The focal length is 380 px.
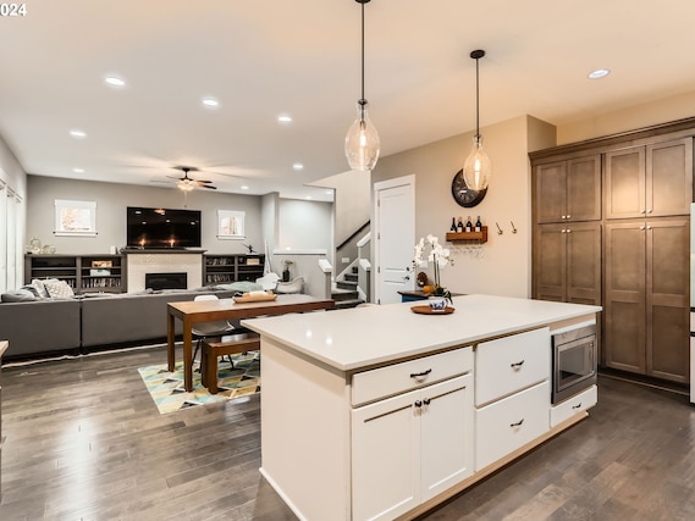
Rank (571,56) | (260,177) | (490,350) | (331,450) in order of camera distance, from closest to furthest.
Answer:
(331,450) < (490,350) < (571,56) < (260,177)

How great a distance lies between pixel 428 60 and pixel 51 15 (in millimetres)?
2583

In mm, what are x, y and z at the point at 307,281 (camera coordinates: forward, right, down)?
(7857, -816, 427)

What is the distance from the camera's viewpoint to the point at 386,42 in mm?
2755

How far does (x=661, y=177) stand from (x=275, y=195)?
8081 millimetres

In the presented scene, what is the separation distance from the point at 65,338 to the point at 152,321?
3.01ft

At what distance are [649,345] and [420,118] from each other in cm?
326

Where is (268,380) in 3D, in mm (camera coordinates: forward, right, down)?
(2124, -435, 661)

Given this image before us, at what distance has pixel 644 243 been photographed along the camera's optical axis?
3514mm

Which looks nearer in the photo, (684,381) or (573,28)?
(573,28)

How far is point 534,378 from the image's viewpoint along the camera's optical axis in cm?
232

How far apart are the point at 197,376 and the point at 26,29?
10.2ft

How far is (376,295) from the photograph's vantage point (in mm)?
6060

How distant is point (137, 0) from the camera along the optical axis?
2355 millimetres

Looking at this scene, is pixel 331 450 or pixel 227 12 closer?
pixel 331 450

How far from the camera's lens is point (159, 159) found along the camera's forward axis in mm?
6448

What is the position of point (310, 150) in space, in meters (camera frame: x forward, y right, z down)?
(5.82, -0.55, -1.67)

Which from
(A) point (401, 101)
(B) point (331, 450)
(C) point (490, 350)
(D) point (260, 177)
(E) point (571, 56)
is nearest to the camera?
(B) point (331, 450)

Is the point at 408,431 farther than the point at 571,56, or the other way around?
the point at 571,56

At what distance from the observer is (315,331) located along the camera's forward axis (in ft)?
6.61

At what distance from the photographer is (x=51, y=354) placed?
477 centimetres

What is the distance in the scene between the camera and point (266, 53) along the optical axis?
2.95 m

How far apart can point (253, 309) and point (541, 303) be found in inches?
105
